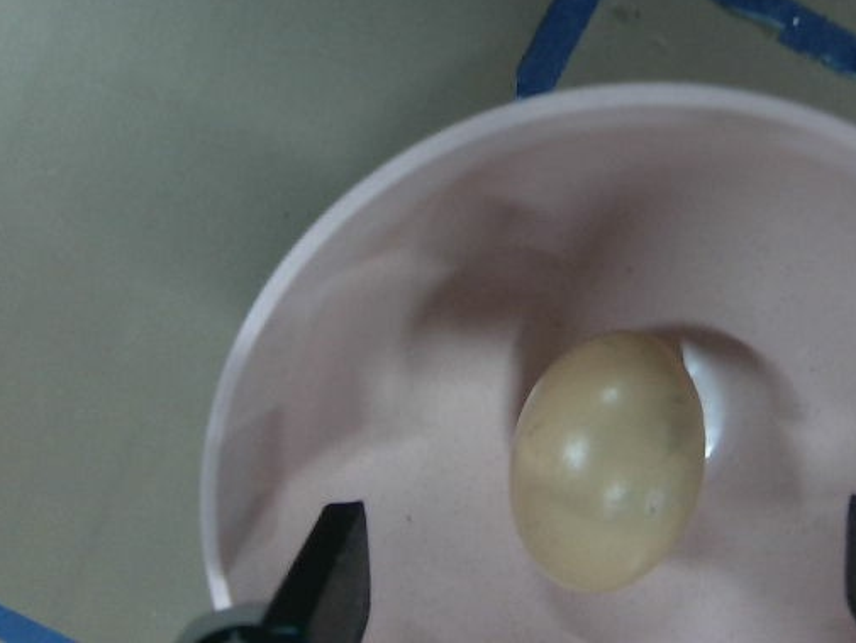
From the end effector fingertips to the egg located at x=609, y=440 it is 0.016 m.
